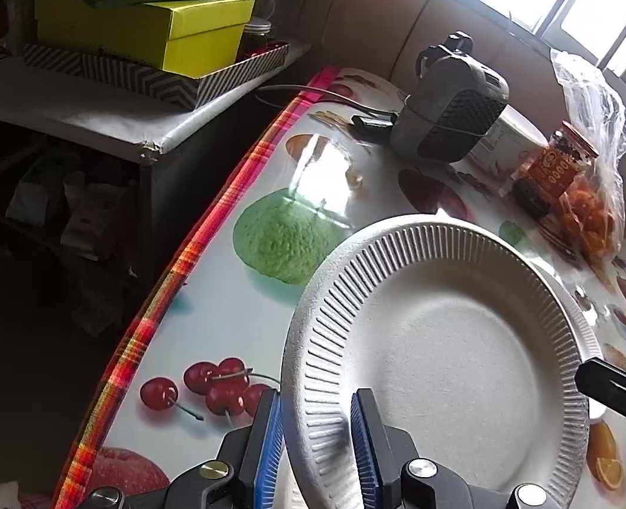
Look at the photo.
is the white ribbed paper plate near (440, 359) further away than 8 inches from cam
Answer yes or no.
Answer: no
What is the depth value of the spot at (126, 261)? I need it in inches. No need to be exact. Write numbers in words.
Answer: twenty inches
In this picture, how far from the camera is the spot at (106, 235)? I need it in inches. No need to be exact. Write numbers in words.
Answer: nineteen inches
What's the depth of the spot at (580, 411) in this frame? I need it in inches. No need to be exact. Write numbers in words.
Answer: six inches
